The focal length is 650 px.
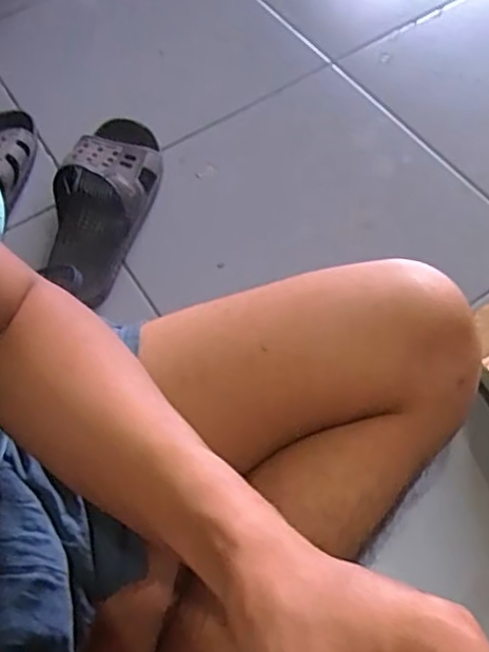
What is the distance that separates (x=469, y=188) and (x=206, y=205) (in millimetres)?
317

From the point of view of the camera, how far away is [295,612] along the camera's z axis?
0.24 m

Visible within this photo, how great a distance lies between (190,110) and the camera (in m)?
0.96

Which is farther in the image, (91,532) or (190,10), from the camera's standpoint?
(190,10)

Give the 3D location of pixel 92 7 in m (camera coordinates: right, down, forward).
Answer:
(-0.255, -0.532, 1.062)

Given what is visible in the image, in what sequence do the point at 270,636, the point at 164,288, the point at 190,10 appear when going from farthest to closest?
the point at 190,10 > the point at 164,288 > the point at 270,636

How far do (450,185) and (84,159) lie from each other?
42.8 centimetres

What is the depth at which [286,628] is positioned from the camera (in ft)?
0.79

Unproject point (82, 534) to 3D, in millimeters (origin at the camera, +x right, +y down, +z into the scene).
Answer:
(-112, 144, 475)

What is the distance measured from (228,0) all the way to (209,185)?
14.50 inches

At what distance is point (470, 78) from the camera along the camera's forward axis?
861 mm

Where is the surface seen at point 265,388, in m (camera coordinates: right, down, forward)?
(0.015, 0.044, 0.473)

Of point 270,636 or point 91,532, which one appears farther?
point 91,532

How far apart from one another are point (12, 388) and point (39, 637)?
17.4 centimetres

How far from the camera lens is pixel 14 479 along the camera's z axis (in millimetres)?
467

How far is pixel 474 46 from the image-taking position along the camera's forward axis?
2.840 ft

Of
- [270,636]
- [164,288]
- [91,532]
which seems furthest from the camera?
[164,288]

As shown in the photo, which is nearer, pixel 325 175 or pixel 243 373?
pixel 243 373

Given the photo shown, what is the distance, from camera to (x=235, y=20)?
0.96 meters

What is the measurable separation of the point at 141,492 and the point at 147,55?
842 millimetres

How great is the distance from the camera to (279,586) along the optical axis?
251 mm

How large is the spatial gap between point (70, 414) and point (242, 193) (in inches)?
19.80

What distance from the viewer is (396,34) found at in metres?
0.91
